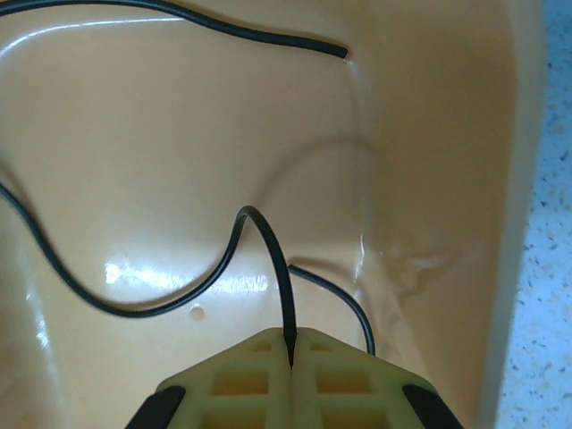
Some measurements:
Input: I want to know how far the tray floor located at 429,134 is from the camera. [cm] Tell me briefly.
Output: Roughly 8.8 centimeters.
